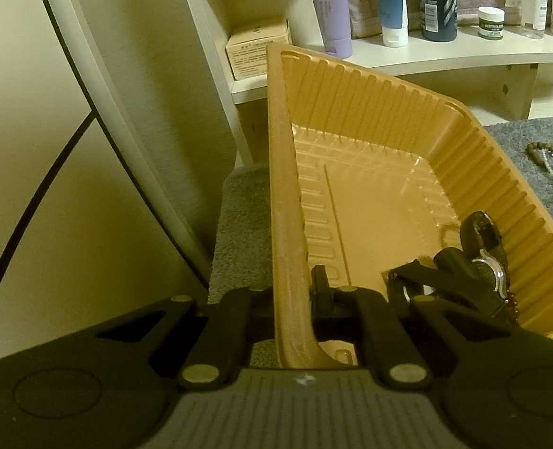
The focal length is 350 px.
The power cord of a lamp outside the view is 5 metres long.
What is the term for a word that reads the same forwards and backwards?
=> A palindrome
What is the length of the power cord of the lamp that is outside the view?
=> The power cord is 5 metres long.
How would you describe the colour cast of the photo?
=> The photo has a warm, yellowish cast.
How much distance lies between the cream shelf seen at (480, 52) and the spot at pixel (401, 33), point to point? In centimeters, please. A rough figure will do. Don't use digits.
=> Eight centimetres
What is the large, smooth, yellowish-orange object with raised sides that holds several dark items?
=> A plastic bin
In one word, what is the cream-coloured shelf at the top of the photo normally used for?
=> Storage
